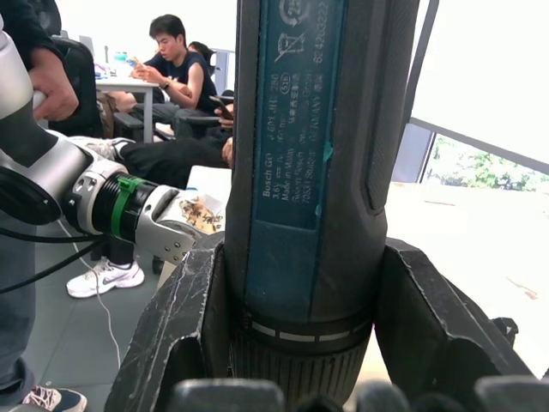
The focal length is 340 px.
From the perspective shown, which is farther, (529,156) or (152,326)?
(529,156)

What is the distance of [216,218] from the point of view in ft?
0.933

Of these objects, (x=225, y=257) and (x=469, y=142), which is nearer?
(x=225, y=257)

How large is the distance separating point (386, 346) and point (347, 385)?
1.8cm

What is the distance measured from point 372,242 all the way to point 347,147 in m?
0.022

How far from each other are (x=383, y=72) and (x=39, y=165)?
26.7cm

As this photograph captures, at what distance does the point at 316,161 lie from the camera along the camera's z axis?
0.063m

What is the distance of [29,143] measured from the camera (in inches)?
9.40

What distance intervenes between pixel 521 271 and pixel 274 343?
0.448m

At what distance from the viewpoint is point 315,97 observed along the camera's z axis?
61 mm

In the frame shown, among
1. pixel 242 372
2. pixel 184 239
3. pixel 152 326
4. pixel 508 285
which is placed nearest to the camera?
pixel 152 326

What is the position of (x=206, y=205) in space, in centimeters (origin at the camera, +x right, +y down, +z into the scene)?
(-5.7, -0.1, 27.8)

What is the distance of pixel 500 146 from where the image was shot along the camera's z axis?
36.47 inches

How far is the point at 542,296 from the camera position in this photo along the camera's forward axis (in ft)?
1.178

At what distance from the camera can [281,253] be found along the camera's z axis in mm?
69

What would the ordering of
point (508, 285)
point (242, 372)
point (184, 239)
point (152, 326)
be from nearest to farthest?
1. point (152, 326)
2. point (242, 372)
3. point (184, 239)
4. point (508, 285)

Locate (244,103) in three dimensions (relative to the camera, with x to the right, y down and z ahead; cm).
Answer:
(-0.6, -2.0, 6.5)

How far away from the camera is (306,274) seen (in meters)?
0.070

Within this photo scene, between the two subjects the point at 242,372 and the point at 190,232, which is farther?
the point at 190,232

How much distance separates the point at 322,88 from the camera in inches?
2.38

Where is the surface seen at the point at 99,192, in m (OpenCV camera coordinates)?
(-0.138, -0.011, 0.262)

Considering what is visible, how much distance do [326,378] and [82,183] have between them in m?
0.251
